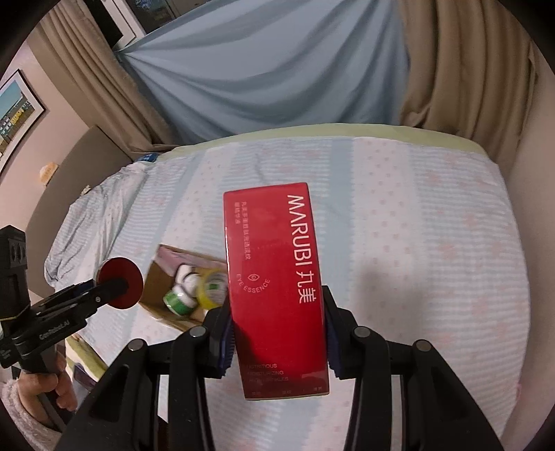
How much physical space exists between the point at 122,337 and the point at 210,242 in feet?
1.56

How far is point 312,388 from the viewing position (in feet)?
0.27

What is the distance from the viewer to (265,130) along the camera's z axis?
2.637ft

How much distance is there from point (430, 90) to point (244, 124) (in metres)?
0.92

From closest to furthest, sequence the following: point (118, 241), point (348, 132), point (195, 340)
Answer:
point (195, 340), point (348, 132), point (118, 241)

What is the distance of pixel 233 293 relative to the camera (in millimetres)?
89

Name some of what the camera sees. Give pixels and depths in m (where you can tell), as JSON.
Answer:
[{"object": "tall red MARUBI box", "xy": [275, 277], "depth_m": 0.089}, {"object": "yellow tape roll", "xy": [211, 290]}]

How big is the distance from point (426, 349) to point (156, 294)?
598mm

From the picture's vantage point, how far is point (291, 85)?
78.0cm

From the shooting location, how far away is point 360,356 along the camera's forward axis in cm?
6.6

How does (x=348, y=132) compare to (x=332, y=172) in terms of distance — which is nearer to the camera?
(x=332, y=172)

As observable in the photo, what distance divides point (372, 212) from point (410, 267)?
16.5cm

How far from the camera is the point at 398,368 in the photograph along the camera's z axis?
60 millimetres

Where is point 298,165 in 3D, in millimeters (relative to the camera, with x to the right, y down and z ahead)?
(62, -217, 633)

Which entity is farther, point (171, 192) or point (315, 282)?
point (171, 192)

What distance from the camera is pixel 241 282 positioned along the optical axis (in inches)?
3.52

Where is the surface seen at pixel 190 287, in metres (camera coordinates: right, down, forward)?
(-0.218, 0.129, 0.488)

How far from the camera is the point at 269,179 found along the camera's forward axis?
0.64m
